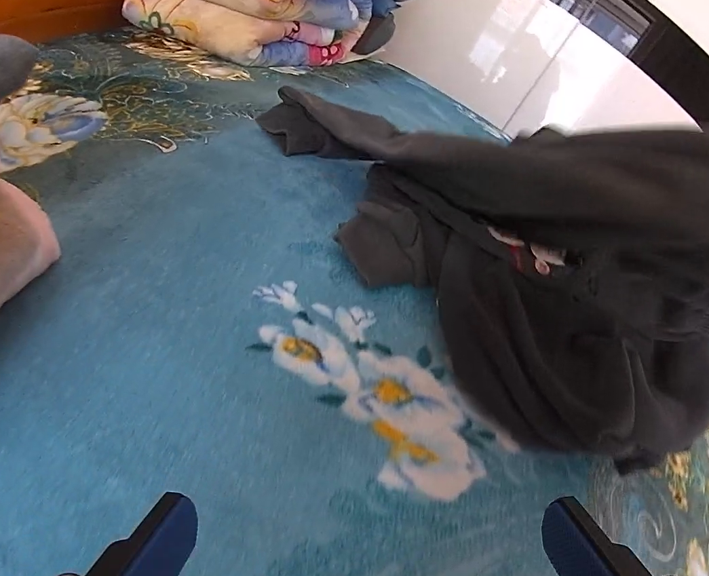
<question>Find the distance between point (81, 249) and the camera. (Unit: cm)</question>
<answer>The depth is 24.9 centimeters.</answer>
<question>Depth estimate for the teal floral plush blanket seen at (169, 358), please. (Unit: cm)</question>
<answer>About 22.0 centimeters from the camera.</answer>
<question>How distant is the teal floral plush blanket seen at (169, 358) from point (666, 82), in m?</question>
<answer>Best guess: 1.952 meters.</answer>
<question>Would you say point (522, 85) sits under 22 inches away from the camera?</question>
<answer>no</answer>
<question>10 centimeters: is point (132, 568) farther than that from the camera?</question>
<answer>no</answer>
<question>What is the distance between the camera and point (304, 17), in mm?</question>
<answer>It's 717 millimeters away.</answer>
